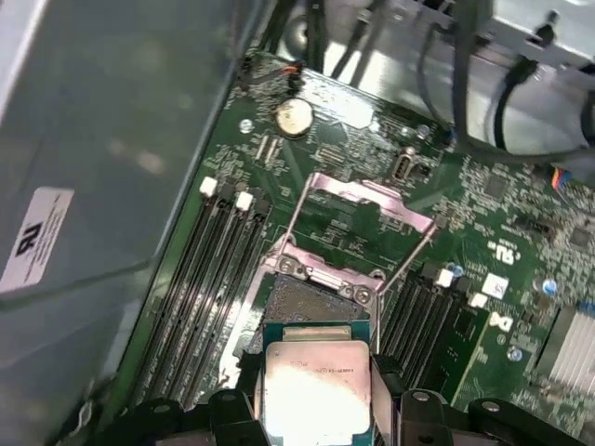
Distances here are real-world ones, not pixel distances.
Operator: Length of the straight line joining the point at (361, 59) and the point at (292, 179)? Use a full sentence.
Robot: Between the point at (361, 59) and the point at (292, 179), the distance is 0.088 metres.
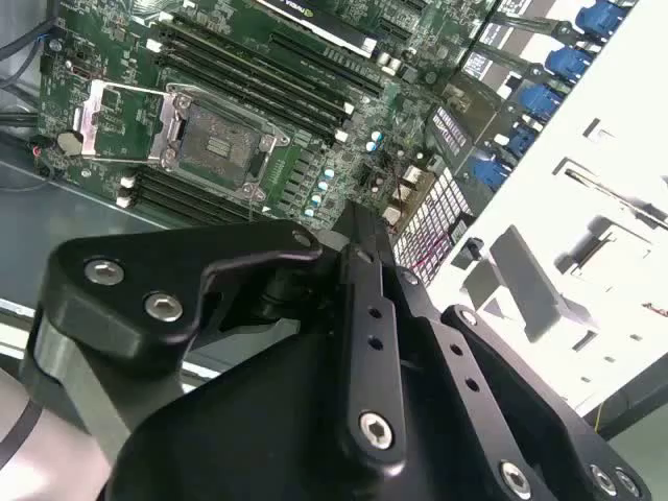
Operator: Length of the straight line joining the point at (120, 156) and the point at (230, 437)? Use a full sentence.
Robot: Between the point at (120, 156) and the point at (230, 437), the distance is 0.351 metres.
